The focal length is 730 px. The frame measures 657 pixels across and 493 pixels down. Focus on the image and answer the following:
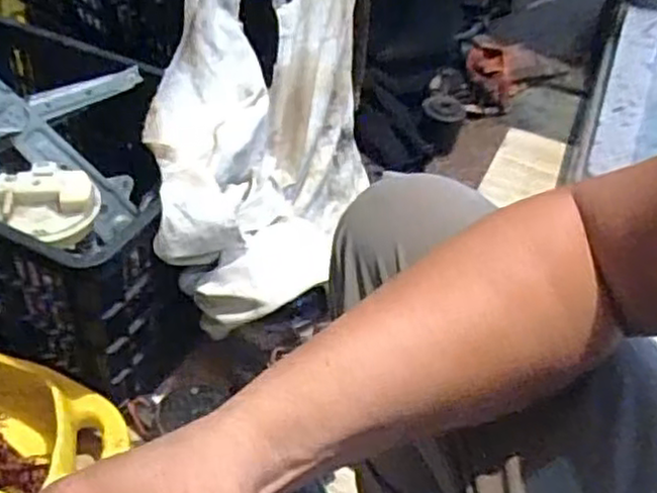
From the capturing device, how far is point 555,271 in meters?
0.37

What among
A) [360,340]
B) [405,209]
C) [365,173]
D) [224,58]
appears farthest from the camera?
[365,173]

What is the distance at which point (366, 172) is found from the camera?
1205 mm

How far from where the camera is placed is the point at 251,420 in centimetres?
30.7

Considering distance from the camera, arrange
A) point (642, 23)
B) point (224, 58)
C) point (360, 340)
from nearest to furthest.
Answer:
point (360, 340), point (224, 58), point (642, 23)

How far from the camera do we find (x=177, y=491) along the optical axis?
0.27 metres

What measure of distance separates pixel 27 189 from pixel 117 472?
56.0 cm

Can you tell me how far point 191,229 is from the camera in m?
0.74

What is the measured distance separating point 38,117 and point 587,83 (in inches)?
47.48

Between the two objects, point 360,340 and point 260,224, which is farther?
point 260,224

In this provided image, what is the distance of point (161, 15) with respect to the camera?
1000mm

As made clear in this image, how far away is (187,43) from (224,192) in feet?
0.70

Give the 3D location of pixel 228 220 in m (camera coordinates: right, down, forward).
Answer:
(-0.107, -0.027, 0.754)

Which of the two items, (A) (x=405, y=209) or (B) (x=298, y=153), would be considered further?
(B) (x=298, y=153)

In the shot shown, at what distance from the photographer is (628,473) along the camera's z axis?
420 millimetres

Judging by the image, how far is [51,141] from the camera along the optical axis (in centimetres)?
84.8

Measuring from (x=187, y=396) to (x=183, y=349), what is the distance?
0.331 feet

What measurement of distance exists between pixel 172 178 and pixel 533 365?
49.7 cm

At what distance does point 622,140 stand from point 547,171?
0.687 ft

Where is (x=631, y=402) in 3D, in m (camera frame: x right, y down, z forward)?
(0.170, 0.089, 0.436)

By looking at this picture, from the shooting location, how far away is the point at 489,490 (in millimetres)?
415

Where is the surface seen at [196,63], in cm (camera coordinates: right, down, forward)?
(-16.8, -22.8, 89.4)

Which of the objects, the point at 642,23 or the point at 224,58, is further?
the point at 642,23
